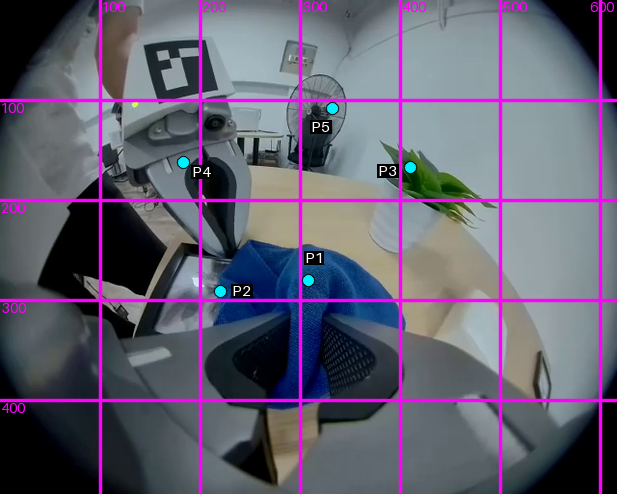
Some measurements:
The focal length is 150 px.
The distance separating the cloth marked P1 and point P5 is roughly 221.7 centimeters.
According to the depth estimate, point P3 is 15.1 centimeters from the camera.
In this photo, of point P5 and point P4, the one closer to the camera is point P4.
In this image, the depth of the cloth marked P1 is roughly 10.2 centimeters.
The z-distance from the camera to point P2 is 11.3 centimeters.
